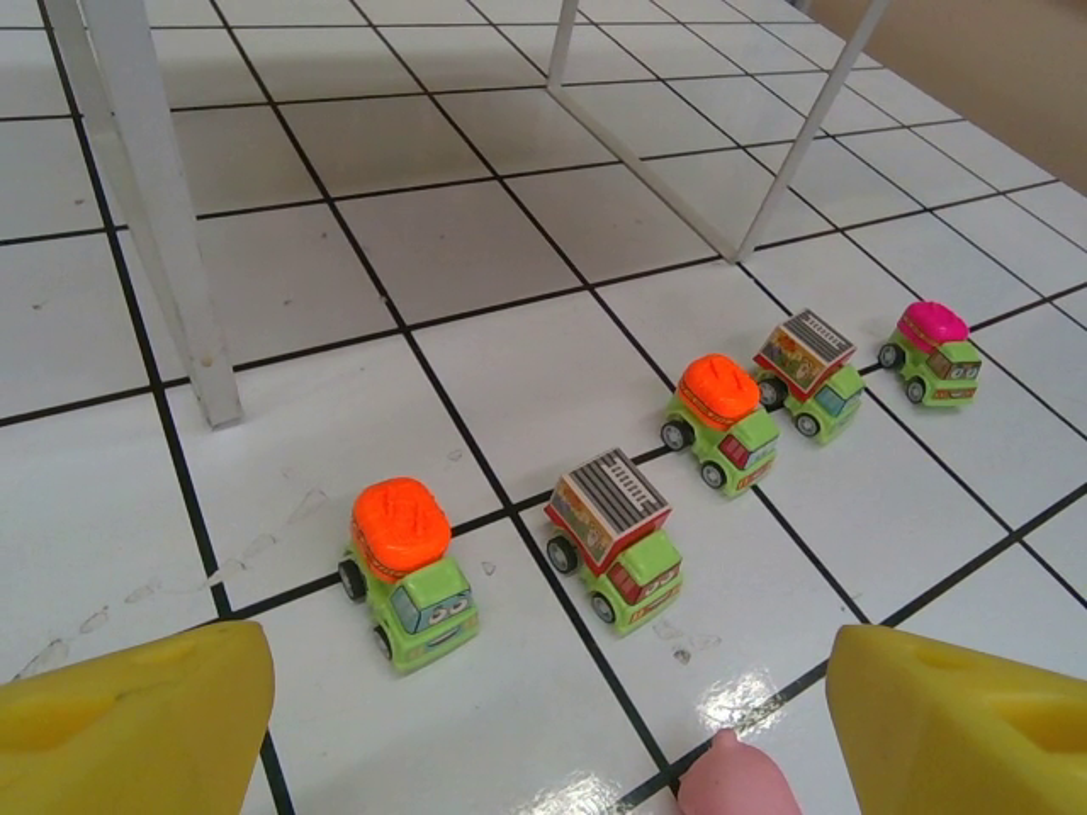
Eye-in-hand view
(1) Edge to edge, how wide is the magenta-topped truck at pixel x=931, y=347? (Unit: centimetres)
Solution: around 5.4cm
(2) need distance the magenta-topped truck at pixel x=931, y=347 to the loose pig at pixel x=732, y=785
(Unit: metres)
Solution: around 0.242m
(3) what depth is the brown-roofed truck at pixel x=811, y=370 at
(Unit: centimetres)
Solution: around 28.9cm
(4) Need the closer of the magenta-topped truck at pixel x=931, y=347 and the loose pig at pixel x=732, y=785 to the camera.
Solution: the loose pig
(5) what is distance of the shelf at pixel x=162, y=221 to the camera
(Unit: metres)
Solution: around 0.177m
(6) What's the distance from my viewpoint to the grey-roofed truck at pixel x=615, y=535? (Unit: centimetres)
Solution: around 20.8cm
